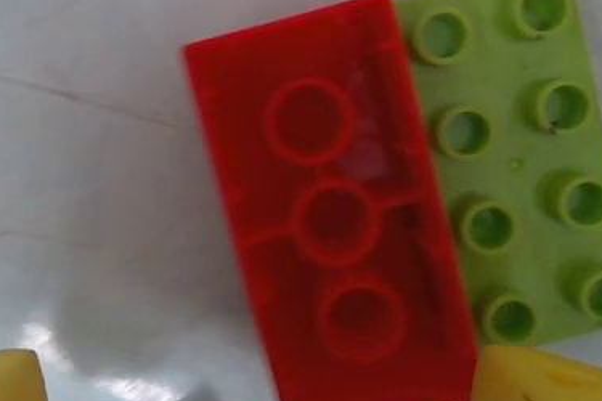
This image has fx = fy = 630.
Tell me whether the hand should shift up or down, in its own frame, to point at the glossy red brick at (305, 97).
up

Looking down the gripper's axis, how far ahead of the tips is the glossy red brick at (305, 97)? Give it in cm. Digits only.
2.0

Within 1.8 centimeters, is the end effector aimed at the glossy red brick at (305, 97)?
Nope.

